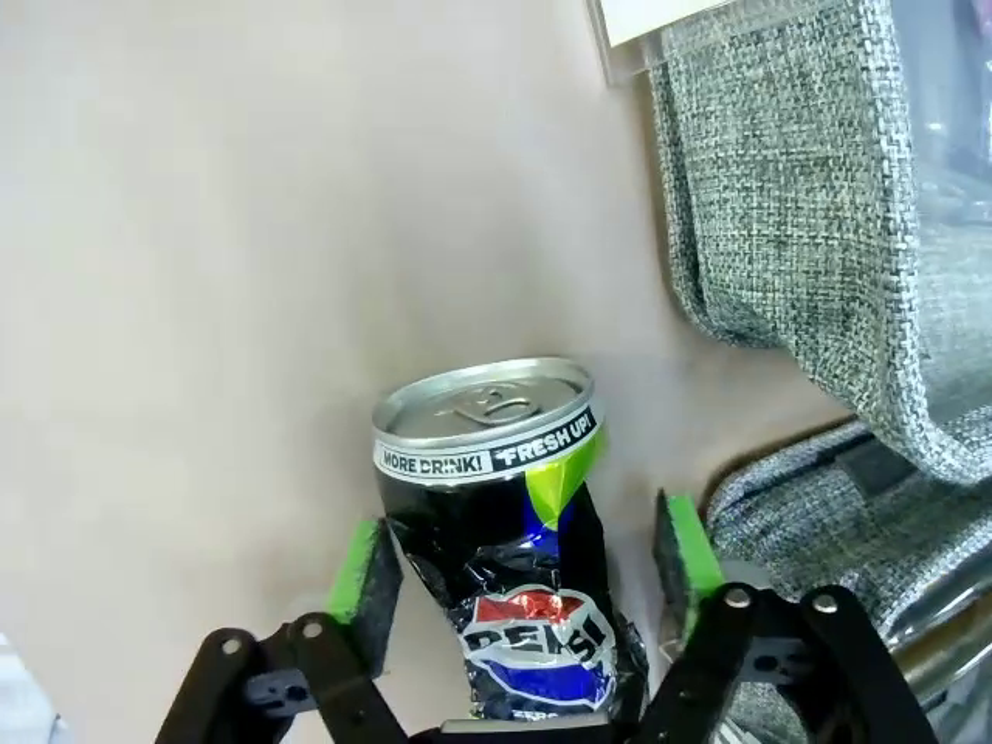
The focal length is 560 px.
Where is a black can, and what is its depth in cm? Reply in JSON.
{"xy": [496, 543], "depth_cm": 11.7}
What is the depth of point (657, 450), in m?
0.170
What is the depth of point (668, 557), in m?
0.130
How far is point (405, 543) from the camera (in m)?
0.127
